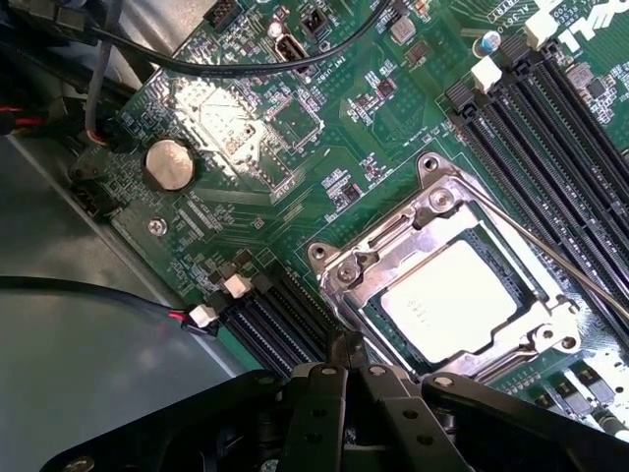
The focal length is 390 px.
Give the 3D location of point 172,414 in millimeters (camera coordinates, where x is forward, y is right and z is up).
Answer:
(87, -32, -39)

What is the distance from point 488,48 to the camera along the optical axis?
12.8cm

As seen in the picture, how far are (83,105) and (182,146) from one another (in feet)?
0.117

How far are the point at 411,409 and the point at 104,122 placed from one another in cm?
14.1

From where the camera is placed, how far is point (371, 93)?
0.145 metres

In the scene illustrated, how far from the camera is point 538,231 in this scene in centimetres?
14.8

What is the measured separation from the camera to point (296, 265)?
165 millimetres

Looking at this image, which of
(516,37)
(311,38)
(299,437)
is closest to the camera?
(299,437)

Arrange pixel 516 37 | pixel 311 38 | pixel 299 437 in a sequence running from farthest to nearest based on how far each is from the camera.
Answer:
pixel 311 38 > pixel 516 37 > pixel 299 437

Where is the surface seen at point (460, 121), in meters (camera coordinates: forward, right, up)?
(0.135, 0.051, 0.042)

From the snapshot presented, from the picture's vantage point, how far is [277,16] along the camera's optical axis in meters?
0.141

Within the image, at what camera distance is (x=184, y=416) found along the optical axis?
8.6 cm

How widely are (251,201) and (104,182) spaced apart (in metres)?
0.065

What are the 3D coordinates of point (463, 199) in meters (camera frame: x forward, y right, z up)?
(0.145, 0.056, 0.016)

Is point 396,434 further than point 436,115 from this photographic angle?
No

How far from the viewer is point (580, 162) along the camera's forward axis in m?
0.138

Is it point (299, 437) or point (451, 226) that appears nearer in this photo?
point (299, 437)

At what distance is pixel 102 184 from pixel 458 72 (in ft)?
0.494

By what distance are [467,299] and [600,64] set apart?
0.095m

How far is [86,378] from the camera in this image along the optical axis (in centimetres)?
17.4

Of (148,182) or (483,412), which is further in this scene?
(148,182)

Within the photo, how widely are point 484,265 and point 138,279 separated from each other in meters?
0.142

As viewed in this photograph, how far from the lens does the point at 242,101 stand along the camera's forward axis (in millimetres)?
151
